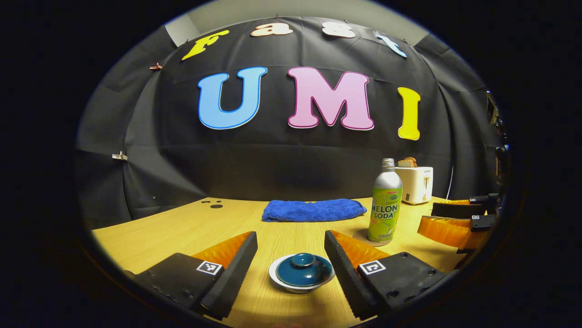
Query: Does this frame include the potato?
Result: no
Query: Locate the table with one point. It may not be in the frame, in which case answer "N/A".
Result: (182, 228)
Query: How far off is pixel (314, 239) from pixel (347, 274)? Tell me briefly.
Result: Close to 22.9 cm.
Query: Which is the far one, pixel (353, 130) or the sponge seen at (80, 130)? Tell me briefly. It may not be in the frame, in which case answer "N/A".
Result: N/A
